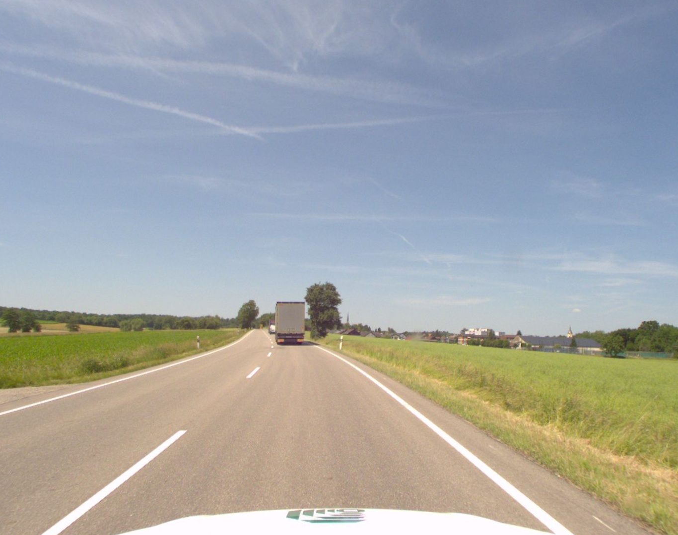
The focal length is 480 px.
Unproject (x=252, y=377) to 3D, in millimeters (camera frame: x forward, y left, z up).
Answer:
(15027, 2795, -3484)

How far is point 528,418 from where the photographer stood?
9.60 m

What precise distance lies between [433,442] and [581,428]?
143 inches

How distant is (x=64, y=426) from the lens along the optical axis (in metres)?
7.39

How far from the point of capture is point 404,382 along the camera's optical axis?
13.2 m

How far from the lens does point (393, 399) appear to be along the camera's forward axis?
33.1 feet

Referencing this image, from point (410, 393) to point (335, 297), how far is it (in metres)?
67.4

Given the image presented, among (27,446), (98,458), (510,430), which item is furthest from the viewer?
(510,430)

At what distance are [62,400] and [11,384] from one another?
4.35 metres

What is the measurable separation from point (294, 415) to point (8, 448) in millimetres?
4260

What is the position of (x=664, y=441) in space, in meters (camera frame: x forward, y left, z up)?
(7.40, -5.02, -2.68)

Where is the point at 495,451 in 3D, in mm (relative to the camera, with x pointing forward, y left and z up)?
(5716, -1893, -2214)

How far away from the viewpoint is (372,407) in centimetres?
912

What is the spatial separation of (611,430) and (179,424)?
22.9 feet

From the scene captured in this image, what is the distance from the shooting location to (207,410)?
8.82 meters

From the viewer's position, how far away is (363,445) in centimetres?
609

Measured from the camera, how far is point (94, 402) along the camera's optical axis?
10.0m

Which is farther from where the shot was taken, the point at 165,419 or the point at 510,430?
the point at 165,419

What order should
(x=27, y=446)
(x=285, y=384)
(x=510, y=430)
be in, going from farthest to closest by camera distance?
1. (x=285, y=384)
2. (x=510, y=430)
3. (x=27, y=446)

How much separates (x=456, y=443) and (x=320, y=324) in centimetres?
7169

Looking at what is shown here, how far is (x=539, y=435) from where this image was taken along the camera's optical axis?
6.96m

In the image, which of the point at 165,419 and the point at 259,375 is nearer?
the point at 165,419

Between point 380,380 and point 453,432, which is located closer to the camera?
point 453,432
